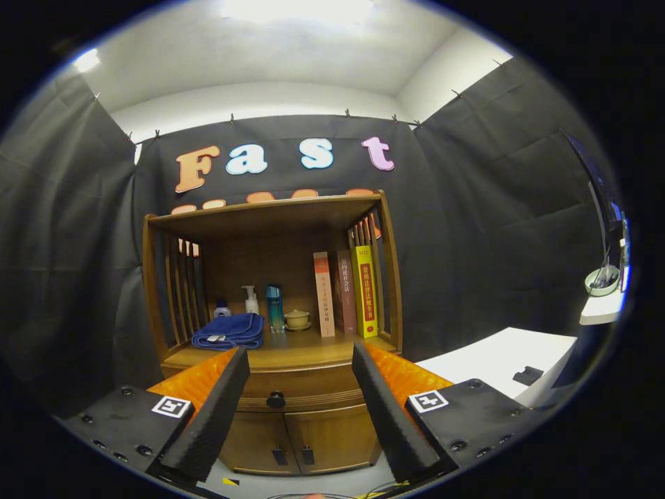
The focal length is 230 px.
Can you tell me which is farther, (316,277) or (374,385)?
(316,277)

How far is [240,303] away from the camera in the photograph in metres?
0.752

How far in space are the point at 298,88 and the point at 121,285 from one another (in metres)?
2.432

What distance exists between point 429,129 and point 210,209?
1.915 meters

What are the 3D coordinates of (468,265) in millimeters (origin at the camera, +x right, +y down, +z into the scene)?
(848, 102, 1220)

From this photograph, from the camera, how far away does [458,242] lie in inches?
51.04

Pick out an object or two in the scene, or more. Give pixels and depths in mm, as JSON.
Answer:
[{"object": "shut drawer", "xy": [289, 394], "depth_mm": 385}, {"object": "cup", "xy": [297, 319], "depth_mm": 696}, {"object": "towel", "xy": [228, 331], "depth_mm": 531}]

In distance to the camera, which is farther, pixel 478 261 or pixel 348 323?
pixel 478 261

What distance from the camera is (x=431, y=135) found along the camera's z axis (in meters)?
1.548

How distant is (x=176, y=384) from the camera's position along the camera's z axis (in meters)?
0.070

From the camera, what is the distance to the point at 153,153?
1.197 m

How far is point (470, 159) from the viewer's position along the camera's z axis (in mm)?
1214

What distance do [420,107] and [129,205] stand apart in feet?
8.615

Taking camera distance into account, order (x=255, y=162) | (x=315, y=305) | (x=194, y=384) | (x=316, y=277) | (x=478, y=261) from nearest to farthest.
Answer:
1. (x=194, y=384)
2. (x=316, y=277)
3. (x=315, y=305)
4. (x=478, y=261)
5. (x=255, y=162)

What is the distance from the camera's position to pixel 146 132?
1.280 meters

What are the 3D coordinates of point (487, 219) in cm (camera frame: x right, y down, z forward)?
(93.8, -21.2, 111.6)

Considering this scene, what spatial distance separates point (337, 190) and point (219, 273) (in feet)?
2.832

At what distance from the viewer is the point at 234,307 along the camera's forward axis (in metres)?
0.745
